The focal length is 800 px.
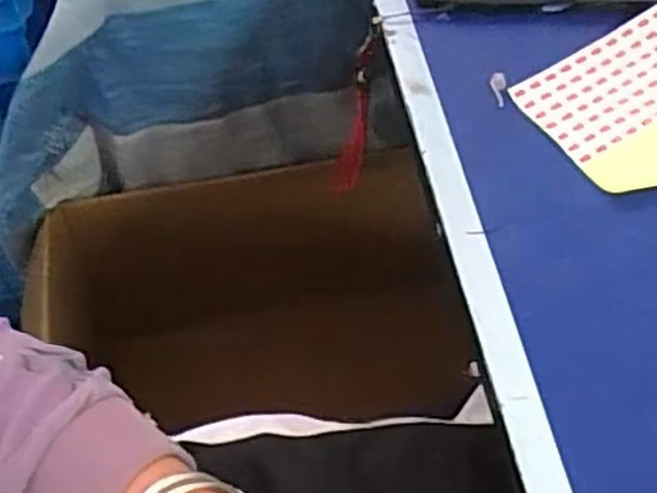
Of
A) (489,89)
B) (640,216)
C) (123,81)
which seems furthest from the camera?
(123,81)

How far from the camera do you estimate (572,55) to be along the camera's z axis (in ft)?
1.556

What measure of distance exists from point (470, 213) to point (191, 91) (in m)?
0.311

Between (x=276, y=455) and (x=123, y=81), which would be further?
(x=123, y=81)

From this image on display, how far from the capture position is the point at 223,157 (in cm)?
70.1

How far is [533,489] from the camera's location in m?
0.349

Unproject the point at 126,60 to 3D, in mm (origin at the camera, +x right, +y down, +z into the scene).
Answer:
(-153, -140, 599)

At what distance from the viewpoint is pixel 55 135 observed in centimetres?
63.1

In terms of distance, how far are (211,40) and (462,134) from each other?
0.797ft

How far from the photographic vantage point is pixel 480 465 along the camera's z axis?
1.419 feet

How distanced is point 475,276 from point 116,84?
1.154ft

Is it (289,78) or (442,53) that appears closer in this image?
(442,53)

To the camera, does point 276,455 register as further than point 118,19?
No

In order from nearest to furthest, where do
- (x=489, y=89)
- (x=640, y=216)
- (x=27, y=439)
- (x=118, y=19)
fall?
(x=27, y=439) → (x=640, y=216) → (x=489, y=89) → (x=118, y=19)

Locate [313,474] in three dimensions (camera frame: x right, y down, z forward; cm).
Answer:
(-0.8, 12.4, 44.4)

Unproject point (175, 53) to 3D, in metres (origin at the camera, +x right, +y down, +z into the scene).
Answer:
(-0.117, -0.148, 0.605)

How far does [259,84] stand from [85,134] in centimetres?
15.5

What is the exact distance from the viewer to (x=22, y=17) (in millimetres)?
550

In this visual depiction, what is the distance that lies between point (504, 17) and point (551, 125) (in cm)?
8.7

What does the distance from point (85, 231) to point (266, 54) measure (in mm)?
269

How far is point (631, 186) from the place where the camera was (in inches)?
16.87

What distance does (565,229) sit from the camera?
415mm

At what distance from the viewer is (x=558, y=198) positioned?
423 mm
